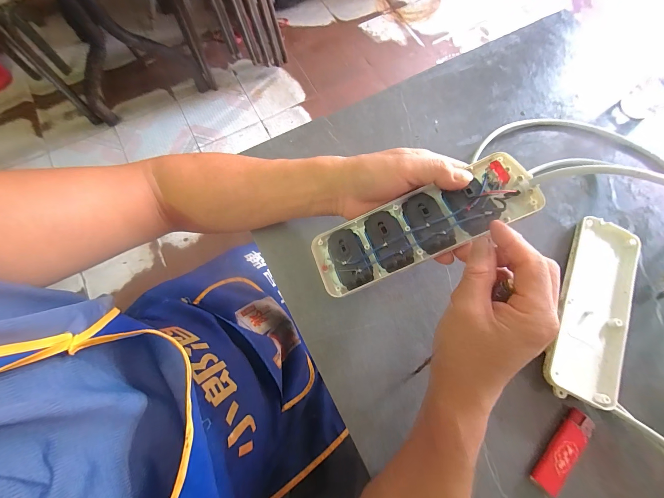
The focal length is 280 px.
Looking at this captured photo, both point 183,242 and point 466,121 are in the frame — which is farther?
point 183,242

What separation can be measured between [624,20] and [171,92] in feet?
7.537

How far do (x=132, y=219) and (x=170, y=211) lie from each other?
3.8 centimetres

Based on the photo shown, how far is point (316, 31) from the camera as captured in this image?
141.9 centimetres

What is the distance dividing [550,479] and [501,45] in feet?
1.831

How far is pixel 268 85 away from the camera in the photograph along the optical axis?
1.278 metres

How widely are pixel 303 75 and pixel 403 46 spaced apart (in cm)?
51.2

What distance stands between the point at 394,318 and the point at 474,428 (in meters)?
0.131

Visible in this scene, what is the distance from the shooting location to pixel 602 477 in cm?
28.0

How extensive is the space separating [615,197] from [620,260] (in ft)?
0.282

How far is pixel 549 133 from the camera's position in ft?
1.249

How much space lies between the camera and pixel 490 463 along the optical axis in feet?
0.916

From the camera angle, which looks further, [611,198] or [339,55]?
[339,55]

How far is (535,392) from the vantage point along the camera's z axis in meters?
0.305

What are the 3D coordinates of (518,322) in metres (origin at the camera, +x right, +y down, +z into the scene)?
(0.124, 0.049, 0.187)

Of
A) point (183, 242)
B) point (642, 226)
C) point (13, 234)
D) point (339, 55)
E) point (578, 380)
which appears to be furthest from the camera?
point (339, 55)

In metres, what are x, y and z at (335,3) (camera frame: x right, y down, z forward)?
(0.016, -1.255, 1.434)

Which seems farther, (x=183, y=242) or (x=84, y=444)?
(x=183, y=242)

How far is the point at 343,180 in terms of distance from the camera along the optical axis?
27.4cm

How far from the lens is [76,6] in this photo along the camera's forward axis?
88.6 centimetres

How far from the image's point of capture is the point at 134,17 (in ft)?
4.662

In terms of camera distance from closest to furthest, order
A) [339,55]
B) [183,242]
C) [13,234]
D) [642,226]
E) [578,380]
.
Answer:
[13,234] → [578,380] → [642,226] → [183,242] → [339,55]

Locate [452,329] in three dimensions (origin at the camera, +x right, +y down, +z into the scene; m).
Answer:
(0.088, 0.059, 0.206)
